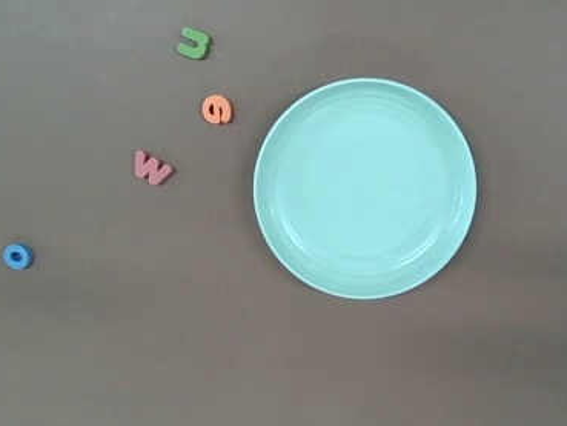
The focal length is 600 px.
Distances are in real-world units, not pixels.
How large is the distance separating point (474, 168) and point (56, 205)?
0.395 meters

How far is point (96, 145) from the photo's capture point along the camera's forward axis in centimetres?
57.7

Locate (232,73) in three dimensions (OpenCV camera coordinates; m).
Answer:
(-0.044, -0.125, 0.548)

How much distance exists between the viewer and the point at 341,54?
53.3 centimetres

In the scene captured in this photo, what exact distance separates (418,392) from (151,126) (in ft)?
1.204

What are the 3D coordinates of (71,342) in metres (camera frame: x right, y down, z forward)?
(-0.216, 0.133, 0.620)

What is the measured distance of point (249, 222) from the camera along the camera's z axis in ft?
1.879

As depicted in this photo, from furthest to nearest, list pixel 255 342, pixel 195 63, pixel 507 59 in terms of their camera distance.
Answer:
pixel 255 342, pixel 195 63, pixel 507 59

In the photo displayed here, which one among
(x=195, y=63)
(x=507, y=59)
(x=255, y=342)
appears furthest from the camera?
(x=255, y=342)

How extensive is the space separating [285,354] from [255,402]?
0.205 feet

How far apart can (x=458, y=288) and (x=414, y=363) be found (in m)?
0.089

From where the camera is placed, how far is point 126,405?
2.056ft

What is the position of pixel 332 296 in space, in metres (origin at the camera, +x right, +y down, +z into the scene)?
(0.048, 0.081, 0.576)

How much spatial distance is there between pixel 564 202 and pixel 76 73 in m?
0.464

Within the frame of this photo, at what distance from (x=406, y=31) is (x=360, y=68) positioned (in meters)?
0.051

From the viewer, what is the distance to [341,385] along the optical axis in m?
0.592

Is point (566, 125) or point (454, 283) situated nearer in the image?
point (566, 125)

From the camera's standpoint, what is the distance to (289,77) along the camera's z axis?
54.2 centimetres

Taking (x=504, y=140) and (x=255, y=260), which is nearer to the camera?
(x=504, y=140)

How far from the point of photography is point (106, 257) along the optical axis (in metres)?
0.598

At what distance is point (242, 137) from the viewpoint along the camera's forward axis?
21.96 inches

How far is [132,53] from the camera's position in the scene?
1.823 ft
